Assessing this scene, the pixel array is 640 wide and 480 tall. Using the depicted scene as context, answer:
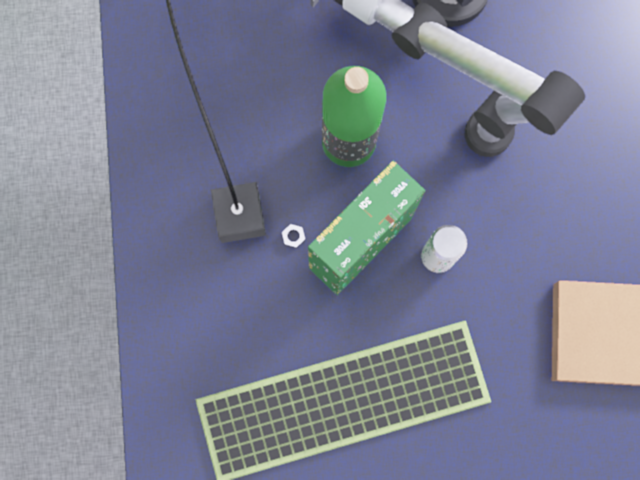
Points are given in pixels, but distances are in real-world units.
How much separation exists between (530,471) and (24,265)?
1486 millimetres

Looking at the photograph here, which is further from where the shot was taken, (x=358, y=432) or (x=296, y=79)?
(x=296, y=79)

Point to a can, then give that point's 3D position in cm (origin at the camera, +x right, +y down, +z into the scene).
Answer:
[444, 248], at (18.1, 1.2, 147.6)

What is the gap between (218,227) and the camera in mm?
1553

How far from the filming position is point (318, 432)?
1.547 metres

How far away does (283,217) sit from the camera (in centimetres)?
161.9

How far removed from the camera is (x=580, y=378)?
154.0 centimetres

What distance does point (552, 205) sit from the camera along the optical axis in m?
1.624

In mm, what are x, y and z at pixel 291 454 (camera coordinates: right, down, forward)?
(-43, 325, 1541)

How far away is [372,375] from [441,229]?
0.841ft

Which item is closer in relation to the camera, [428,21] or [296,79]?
[428,21]

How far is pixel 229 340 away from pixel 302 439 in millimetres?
190

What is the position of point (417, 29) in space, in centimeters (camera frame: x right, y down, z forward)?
(14.6, -31.6, 152.7)

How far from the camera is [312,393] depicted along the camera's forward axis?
61.29 inches

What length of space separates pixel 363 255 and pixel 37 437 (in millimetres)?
1387

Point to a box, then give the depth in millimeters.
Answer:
(364, 227), 1396 millimeters

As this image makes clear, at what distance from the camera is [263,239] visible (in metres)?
1.613

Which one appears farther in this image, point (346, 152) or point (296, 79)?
point (296, 79)

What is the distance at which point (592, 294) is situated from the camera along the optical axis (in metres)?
1.561
